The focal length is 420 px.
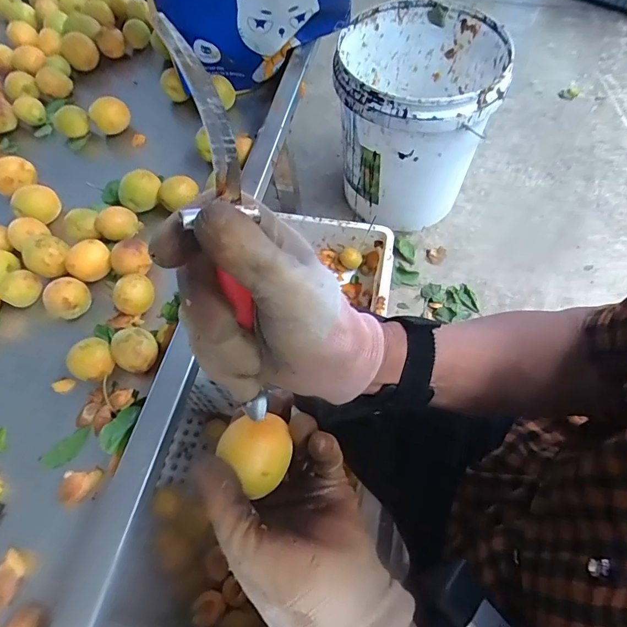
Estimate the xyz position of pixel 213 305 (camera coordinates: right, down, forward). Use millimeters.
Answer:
(-47, -4, 200)

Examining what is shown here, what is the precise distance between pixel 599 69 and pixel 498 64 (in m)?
0.935

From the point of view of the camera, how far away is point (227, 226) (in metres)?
0.169

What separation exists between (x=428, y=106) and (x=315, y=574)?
0.675 m

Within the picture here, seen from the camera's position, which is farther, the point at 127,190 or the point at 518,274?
the point at 518,274

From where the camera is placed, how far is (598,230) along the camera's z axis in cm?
99.9

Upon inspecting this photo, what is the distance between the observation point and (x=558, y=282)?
0.893 meters

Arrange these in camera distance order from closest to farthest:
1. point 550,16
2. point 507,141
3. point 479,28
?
point 479,28 < point 507,141 < point 550,16

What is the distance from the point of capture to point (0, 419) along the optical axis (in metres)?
0.471

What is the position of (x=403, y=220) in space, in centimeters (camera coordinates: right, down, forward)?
(21.1, -21.7, 96.2)

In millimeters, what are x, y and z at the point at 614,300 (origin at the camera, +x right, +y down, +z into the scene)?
(632, -28, 861)

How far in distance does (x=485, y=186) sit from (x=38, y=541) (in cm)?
110.2

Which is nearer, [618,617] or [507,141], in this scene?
[618,617]

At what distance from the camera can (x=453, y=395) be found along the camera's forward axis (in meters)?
0.262

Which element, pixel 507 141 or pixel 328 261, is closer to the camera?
pixel 328 261

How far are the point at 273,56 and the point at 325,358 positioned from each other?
49.6 centimetres

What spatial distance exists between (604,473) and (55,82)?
793 mm

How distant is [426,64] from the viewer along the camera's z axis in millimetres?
913

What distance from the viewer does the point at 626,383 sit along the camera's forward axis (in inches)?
9.76

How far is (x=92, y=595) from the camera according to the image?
349 mm

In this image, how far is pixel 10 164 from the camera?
509 millimetres

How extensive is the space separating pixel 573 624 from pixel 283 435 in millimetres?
188

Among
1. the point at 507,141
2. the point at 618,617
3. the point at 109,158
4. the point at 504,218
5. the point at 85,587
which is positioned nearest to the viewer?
the point at 618,617
